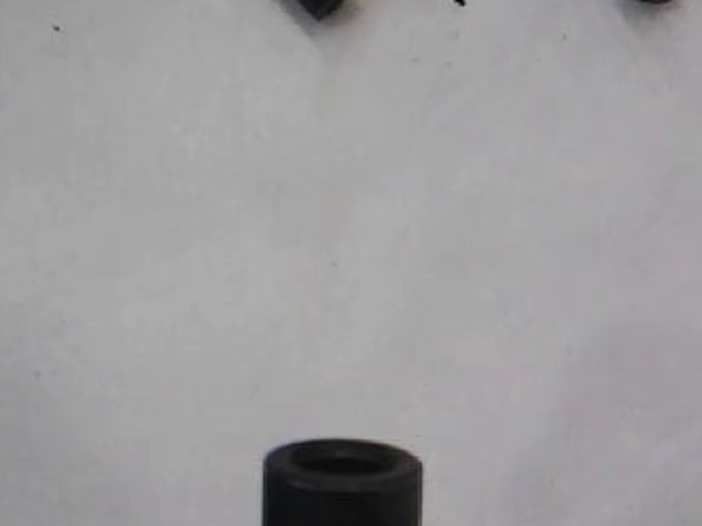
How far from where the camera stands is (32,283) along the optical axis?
0.29m

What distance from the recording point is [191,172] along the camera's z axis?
29.7 centimetres

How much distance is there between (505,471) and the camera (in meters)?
0.31

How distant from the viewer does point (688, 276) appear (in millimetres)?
319

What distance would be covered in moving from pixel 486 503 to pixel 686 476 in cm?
6.2

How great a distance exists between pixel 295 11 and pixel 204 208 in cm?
6.3

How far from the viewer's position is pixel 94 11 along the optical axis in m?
0.30

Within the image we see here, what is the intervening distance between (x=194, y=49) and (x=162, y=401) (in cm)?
10.1

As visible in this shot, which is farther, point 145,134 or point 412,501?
point 145,134

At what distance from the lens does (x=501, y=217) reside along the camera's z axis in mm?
311

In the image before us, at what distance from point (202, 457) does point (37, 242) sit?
76 millimetres

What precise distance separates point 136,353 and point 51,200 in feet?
0.16

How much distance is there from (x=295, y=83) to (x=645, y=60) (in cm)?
10.7

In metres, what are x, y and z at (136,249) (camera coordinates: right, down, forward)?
(-0.061, -0.004, 0.293)

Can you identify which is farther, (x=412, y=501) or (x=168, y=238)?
(x=168, y=238)

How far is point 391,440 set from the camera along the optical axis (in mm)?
301

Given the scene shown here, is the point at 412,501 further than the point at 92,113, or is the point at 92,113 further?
the point at 92,113

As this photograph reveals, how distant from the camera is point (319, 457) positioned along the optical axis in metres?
0.12

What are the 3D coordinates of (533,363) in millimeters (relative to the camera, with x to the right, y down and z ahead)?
(54, 30, 309)

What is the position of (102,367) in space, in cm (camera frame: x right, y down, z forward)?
(-7.0, 2.9, 28.9)

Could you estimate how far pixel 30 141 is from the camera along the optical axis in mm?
291
